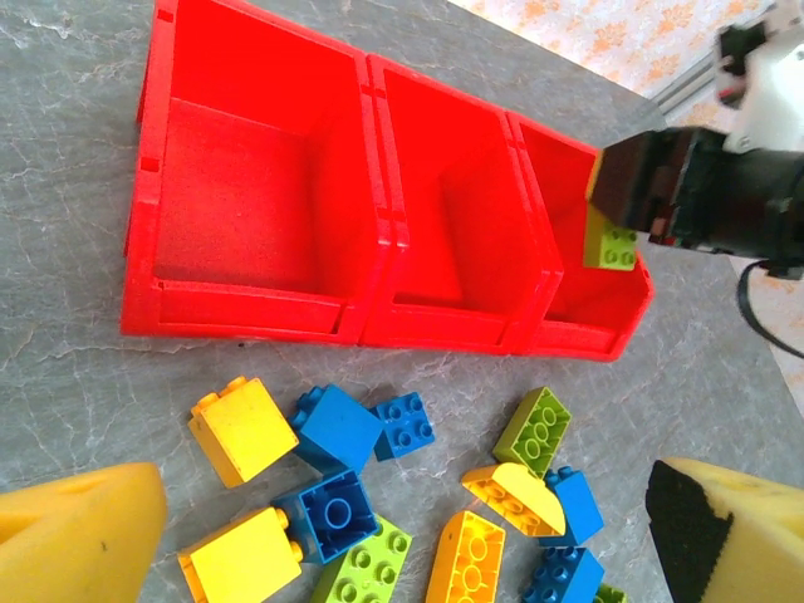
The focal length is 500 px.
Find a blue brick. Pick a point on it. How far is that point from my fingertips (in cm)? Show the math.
Where the fingertips would meet: pixel (402, 485), depth ≈ 9.4 cm
Blue brick: pixel (568, 577), depth ≈ 29.7 cm
Ahead = object depth - fingertip depth = 29.7 - 9.4 = 20.3 cm
Right of the fingertips ≈ 10.3 cm
Down from the fingertips ≈ 13.2 cm
Straight-line distance = √(ahead² + right² + down²) = √(20.3² + 10.3² + 13.2²) = 26.3 cm
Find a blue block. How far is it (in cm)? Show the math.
Position in the image: (406, 423)
Opposite edges: (388, 402), (408, 452)
Size in pixels = √((408 - 388)² + (452 - 402)²) = 54 px
Actual size ≈ 3.1 cm
Depth = focal length · actual size / size in pixels = 500 · 3.1 / 54 = 28.7 cm
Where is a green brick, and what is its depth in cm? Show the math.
Position in the image: (529, 442)
Opposite edges: (513, 418), (560, 442)
Size in pixels = √((560 - 513)² + (442 - 418)²) = 53 px
Actual size ≈ 3.8 cm
Depth = focal length · actual size / size in pixels = 500 · 3.8 / 53 = 35.8 cm
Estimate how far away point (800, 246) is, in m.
0.24
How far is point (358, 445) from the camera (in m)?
0.26
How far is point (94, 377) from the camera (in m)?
0.23
